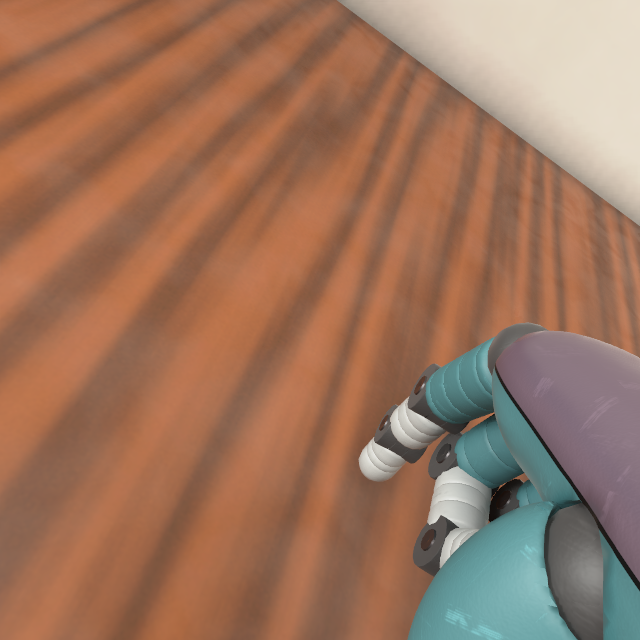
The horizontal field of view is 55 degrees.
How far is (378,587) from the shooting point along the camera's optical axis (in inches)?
9.00

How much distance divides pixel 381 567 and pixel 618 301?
35.7 centimetres

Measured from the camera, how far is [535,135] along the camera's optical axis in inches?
23.85

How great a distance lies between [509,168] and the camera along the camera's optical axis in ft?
1.780

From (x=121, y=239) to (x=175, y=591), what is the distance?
14.5 centimetres

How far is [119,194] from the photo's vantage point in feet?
0.914

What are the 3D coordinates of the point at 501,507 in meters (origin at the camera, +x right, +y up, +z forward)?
(0.052, -0.054, 0.175)

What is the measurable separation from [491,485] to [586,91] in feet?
1.687

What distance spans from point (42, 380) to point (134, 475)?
0.045 meters

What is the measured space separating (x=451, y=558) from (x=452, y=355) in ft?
0.787

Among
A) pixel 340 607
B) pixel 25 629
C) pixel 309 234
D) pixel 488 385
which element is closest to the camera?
pixel 488 385

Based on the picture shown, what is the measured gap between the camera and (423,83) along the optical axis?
0.556 m

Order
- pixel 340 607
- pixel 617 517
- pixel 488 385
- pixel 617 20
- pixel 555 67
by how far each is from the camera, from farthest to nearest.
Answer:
1. pixel 555 67
2. pixel 617 20
3. pixel 340 607
4. pixel 488 385
5. pixel 617 517

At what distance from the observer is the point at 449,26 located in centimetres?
56.2

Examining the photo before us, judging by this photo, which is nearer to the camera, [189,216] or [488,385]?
[488,385]

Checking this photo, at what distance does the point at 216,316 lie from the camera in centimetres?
26.6

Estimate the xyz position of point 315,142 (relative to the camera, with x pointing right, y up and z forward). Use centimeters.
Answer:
(-0.3, 11.5, 39.6)

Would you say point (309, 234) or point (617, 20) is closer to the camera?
point (309, 234)

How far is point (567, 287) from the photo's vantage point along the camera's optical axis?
462 millimetres

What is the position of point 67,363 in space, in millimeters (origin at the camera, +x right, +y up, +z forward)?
(-90, -15, 217)

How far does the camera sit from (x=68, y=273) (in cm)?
23.9

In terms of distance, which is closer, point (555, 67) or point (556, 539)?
point (556, 539)

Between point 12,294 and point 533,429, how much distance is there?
18.9 cm
